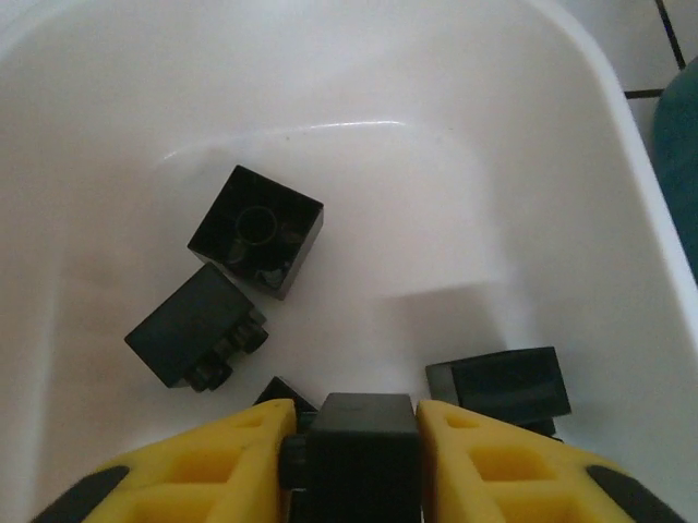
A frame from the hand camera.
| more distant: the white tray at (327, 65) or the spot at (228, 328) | the white tray at (327, 65) |
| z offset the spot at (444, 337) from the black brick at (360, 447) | 82 mm |
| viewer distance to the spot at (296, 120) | 163 mm |
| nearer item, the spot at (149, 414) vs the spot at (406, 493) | the spot at (406, 493) |
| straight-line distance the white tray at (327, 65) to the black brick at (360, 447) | 121 mm |
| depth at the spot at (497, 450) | 71 mm |
